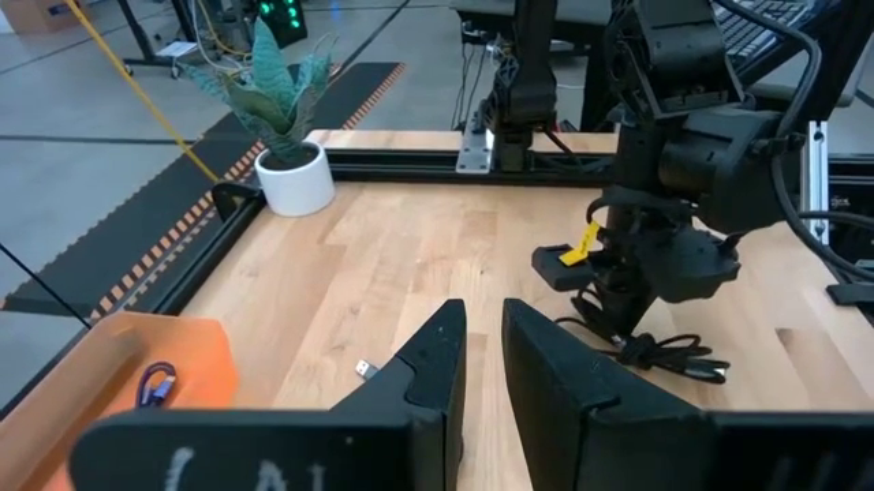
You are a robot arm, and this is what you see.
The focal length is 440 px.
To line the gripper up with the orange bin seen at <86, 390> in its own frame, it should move 33.1 cm left and 19.9 cm down.
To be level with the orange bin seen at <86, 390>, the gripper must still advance 23.1 cm.
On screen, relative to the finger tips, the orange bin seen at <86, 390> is lower.
